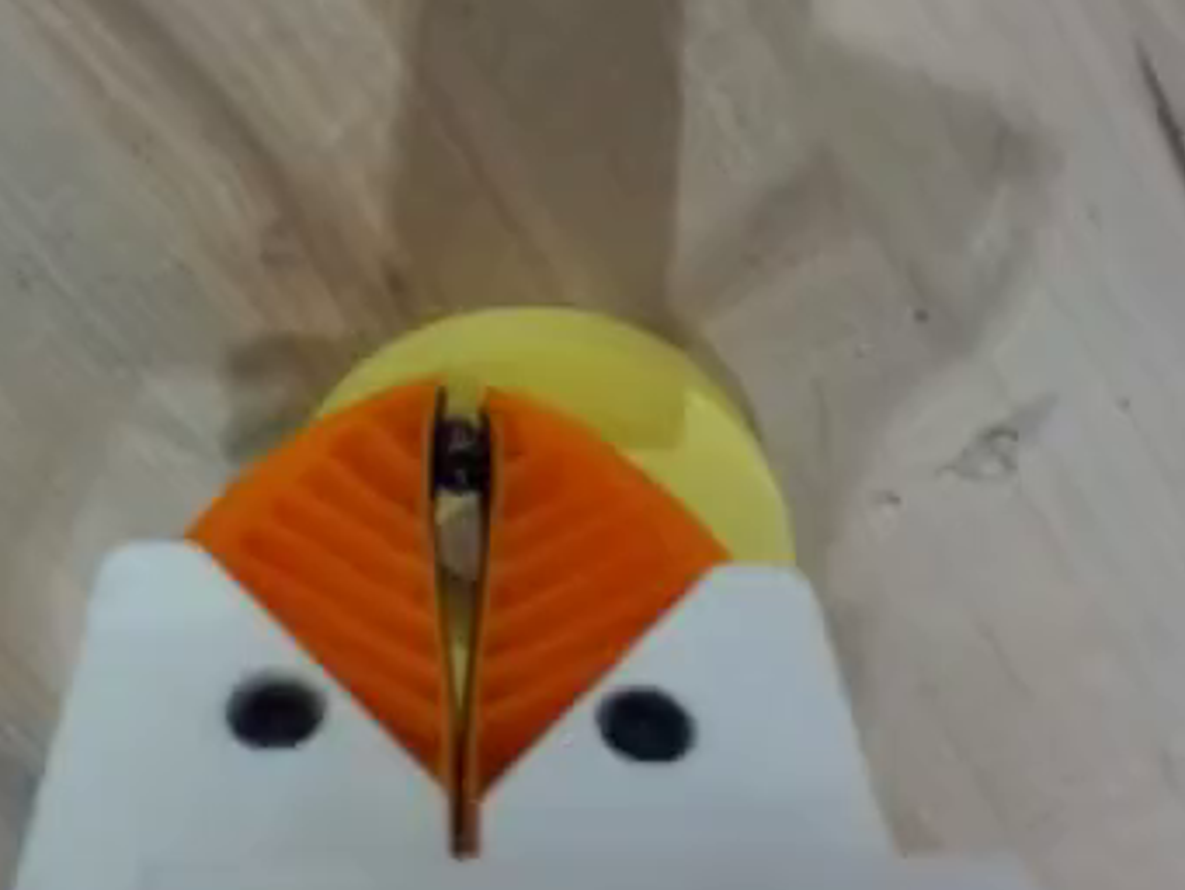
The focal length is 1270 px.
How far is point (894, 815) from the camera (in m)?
0.257
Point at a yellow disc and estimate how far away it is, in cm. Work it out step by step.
Pixel: (707, 436)
Edges: (392, 344), (774, 472)
Apparent size = sqrt((774 - 392)^2 + (472 - 344)^2) = 403 px
Physical size ≈ 6.4 cm
Distance from the camera = focal length * physical size / apparent size = 1270 * 6.4 / 403 = 20.2 cm
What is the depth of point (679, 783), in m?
0.123
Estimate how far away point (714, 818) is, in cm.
11.8
